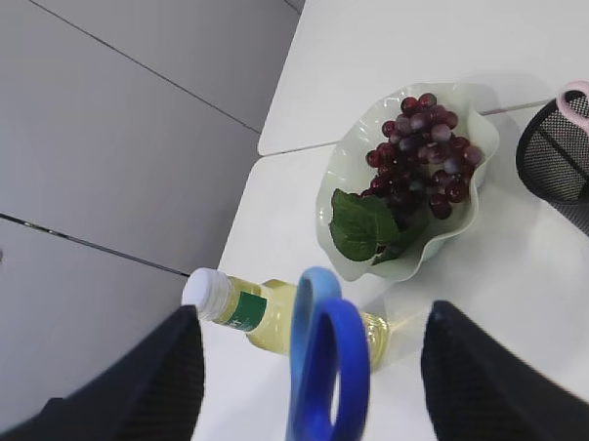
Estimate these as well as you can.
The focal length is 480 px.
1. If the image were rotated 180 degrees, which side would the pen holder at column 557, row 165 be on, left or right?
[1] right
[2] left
2
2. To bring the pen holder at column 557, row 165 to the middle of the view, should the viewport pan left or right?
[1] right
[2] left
1
